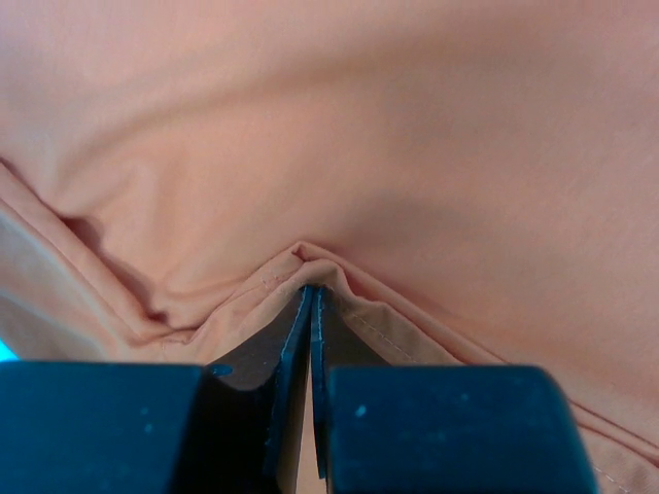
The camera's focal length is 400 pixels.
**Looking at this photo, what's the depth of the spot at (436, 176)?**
0.126 meters.

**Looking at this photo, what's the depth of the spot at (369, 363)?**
0.081 meters.

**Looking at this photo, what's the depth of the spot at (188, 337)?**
0.175 meters.

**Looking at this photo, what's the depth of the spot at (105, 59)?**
0.150 meters.

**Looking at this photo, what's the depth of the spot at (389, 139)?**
0.128 meters.

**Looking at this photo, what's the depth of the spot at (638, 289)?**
0.117 meters.

